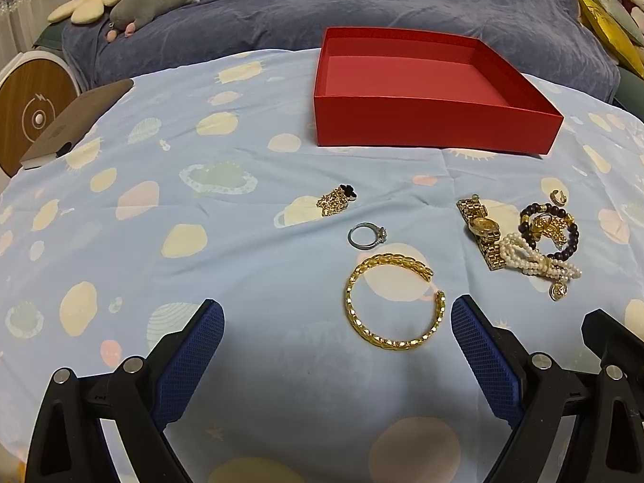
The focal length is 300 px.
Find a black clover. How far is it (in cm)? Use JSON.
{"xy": [336, 199], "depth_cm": 21.2}
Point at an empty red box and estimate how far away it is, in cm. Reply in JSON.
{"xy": [434, 125], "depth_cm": 23.4}
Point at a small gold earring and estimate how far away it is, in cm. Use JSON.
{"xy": [559, 197], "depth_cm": 22.1}
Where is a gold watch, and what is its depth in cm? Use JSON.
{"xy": [481, 230], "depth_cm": 18.5}
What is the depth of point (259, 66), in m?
0.37
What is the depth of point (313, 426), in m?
0.12
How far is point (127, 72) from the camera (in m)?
0.75
